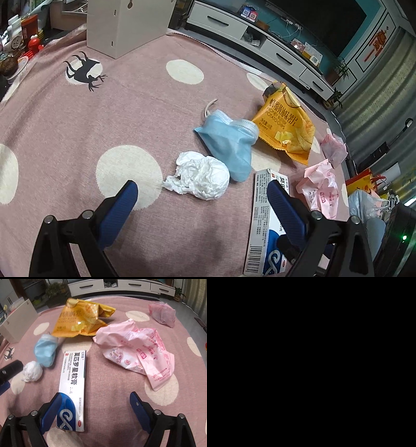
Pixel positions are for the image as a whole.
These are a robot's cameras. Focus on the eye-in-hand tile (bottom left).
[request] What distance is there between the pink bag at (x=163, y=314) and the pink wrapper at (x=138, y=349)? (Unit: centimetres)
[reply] Estimated: 16.7 cm.
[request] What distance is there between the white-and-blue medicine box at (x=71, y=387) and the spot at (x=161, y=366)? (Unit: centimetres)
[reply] Estimated: 13.5 cm.
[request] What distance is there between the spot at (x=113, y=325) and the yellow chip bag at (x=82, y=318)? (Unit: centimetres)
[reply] Estimated: 7.4 cm.
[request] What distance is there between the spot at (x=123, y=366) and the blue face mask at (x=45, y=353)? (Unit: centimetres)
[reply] Estimated: 14.6 cm.
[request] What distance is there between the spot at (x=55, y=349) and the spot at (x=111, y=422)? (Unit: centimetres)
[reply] Estimated: 17.3 cm.
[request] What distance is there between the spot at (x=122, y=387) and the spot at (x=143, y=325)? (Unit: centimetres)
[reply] Estimated: 16.9 cm.
